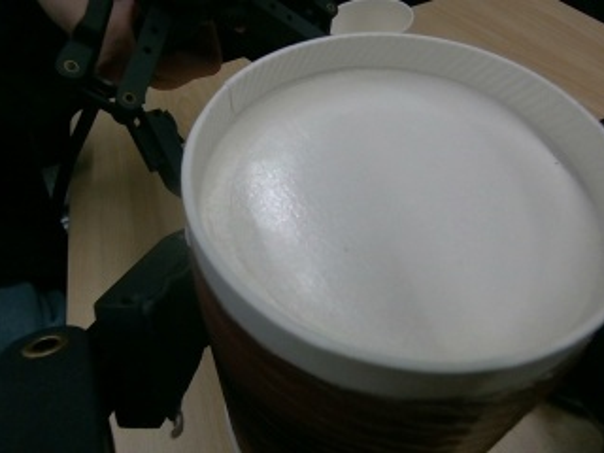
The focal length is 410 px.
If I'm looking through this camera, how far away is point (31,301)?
32.4 cm.
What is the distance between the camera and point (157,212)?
36.4 cm.
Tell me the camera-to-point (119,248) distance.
34.6 cm.
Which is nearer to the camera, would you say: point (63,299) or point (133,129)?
Point (133,129).
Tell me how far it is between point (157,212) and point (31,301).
11.3 cm.
